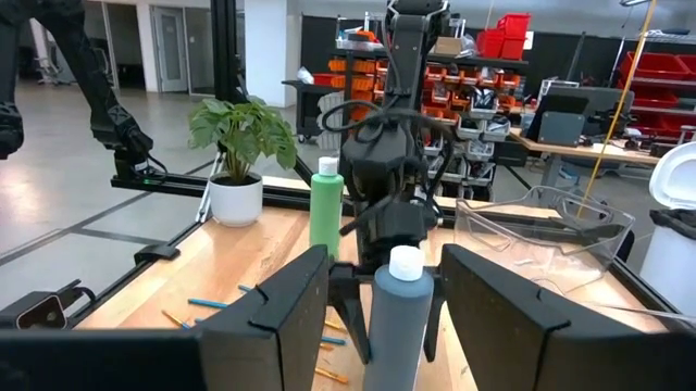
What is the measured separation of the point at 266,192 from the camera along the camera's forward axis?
0.793 metres

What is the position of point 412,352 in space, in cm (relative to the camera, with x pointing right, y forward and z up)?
(5.3, 29.6, -13.1)

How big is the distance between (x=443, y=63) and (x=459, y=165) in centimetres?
66.2

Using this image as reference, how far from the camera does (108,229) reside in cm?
243.4

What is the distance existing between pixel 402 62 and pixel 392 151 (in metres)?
0.170

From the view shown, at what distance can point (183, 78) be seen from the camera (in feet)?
18.508

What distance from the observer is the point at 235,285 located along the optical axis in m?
0.491

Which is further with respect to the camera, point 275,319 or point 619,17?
point 619,17

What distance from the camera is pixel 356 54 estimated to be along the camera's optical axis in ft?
8.661

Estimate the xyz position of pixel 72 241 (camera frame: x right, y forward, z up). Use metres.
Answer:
(-1.805, 2.260, -0.289)

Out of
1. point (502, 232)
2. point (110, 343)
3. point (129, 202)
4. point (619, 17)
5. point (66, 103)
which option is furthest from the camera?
point (66, 103)

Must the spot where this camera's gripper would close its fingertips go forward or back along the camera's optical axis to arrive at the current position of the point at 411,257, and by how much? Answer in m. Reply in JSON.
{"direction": "forward", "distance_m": 0.173}

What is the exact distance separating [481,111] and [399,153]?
6.623 ft

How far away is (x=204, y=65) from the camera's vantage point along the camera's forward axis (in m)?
5.620

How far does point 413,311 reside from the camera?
28.0 cm

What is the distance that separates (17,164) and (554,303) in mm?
4814

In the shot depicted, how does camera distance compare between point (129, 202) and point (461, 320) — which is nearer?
point (461, 320)

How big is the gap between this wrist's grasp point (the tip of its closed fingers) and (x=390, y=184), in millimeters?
251

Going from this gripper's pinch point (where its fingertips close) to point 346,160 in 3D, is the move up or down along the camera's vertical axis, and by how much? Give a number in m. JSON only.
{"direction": "up", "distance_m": 0.056}

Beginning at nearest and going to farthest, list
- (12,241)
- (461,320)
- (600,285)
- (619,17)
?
(461,320) < (600,285) < (12,241) < (619,17)

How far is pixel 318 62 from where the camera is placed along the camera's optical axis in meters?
4.587

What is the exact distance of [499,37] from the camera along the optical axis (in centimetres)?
203.9

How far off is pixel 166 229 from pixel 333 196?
237.7cm

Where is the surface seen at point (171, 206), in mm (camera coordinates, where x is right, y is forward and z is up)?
(-1478, 2892, -80)

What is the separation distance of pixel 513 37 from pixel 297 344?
2.351m

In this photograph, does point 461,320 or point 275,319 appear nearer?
point 275,319

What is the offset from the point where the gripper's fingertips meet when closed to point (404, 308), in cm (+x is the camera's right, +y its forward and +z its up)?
(3.2, 16.9, -7.0)
